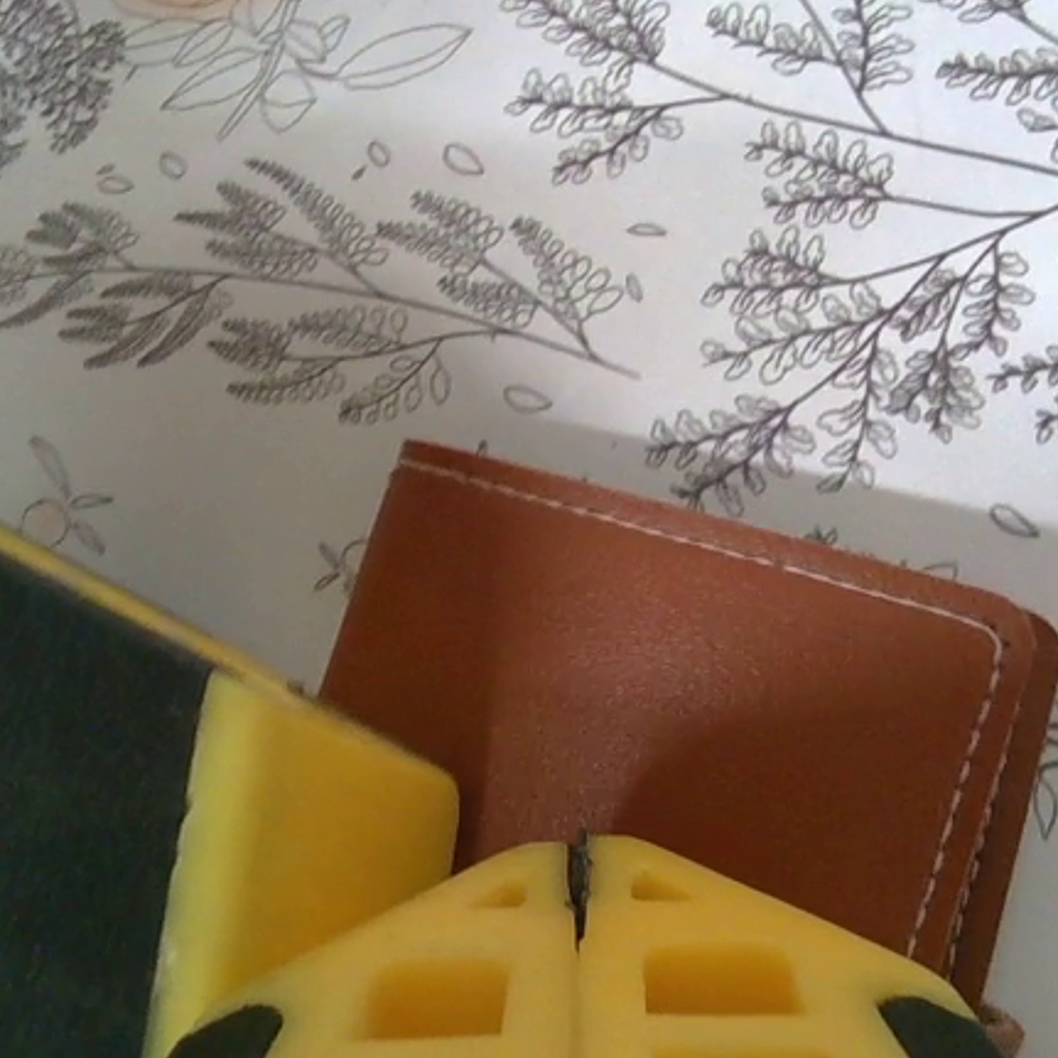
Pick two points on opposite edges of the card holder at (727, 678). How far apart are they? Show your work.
Real size ~ 7.8 cm
Opposite edges: (341, 624), (1024, 808)
Size in pixels = sqrt((1024 - 341)**2 + (808 - 624)**2) = 707 px
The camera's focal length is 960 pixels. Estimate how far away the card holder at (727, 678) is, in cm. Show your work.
Distance from the camera = focal length * real size / size in pixels = 960 * 7.8 / 707 = 10.6 cm
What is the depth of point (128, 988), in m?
0.07
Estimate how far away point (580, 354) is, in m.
0.13
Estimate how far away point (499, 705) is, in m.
0.11
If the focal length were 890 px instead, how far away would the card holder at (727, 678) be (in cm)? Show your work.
Distance from the camera = focal length * real size / size in pixels = 890 * 7.8 / 707 = 9.8 cm
